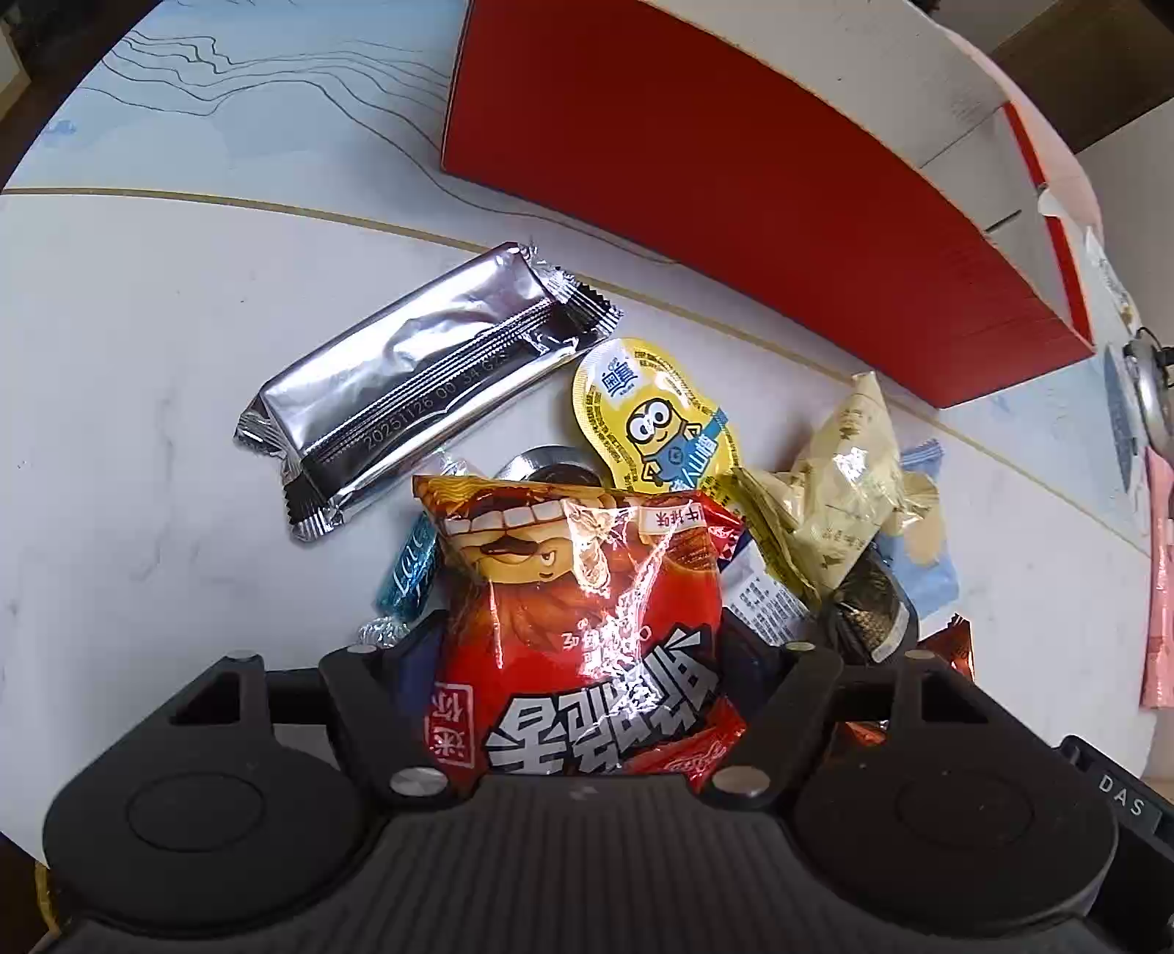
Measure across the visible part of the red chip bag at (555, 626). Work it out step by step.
Actual span: about 6.7 cm
Edges: (447, 631), (719, 619)
Span in the image = sqrt((719 - 447)^2 + (631 - 619)^2) = 272 px
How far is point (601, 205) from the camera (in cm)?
19.8
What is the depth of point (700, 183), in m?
0.17
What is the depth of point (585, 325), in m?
0.19
